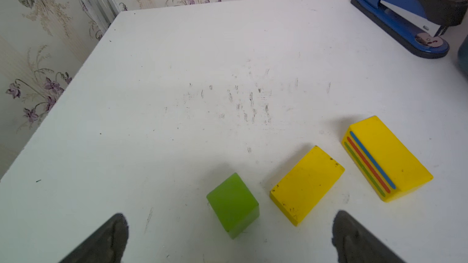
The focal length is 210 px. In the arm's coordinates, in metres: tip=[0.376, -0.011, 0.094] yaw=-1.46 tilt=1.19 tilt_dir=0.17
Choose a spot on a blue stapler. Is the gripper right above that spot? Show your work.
Blue stapler: at (409, 13)
Going straight down, the gripper lands at: (248, 252)
Error right in the picture ≈ 0.224 m
Error up in the picture ≈ 0.231 m
Picture right, in the arm's axes = (cos(yaw), sin(yaw)) = (cos(-1.46), sin(-1.46)) = (0.111, -0.994)
Picture up, in the arm's axes = (-sin(yaw), cos(yaw)) = (0.994, 0.111)
Move = error right * picture right + error up * picture up = 0.224 * (0.111, -0.994) + 0.231 * (0.994, 0.111) = (0.254, -0.197) m
Target = tip + move = (0.376, -0.011) + (0.254, -0.197) = (0.630, -0.208) m
Length of the move = sqrt(0.254^2 + (-0.197)^2) = 0.321 m
Lined up (within 0.02 m)? 0.321 >= 0.02, so no
